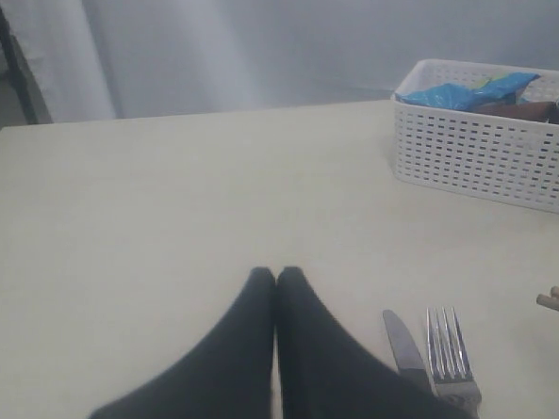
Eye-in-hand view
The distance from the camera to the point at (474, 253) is 402 mm.
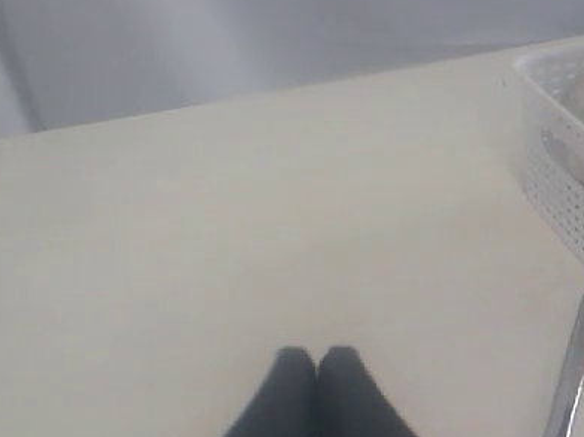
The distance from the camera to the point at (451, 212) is 497 mm.
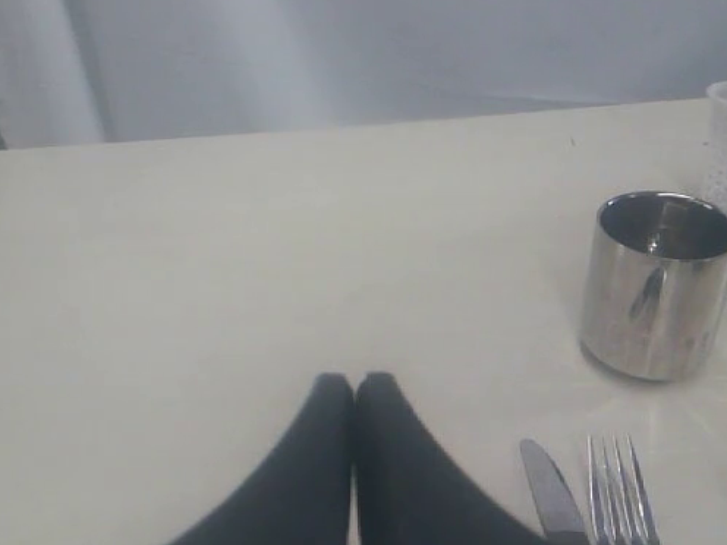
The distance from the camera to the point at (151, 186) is 601 mm.
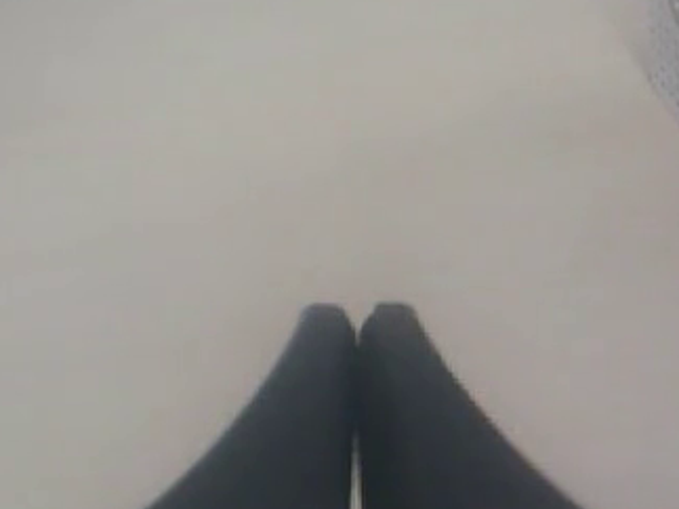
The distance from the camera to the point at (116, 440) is 383 mm.
